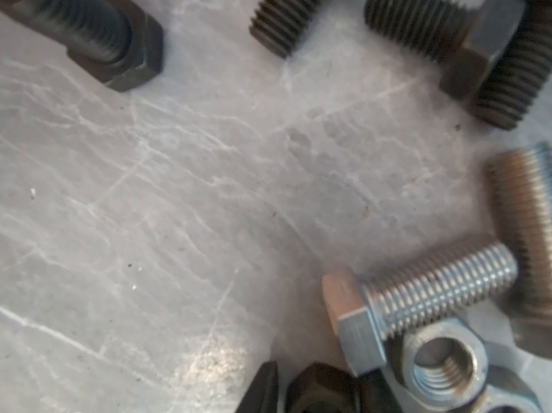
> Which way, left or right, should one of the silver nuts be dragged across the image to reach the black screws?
Left
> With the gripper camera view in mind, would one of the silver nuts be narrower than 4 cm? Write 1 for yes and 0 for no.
1
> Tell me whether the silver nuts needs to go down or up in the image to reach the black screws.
Up
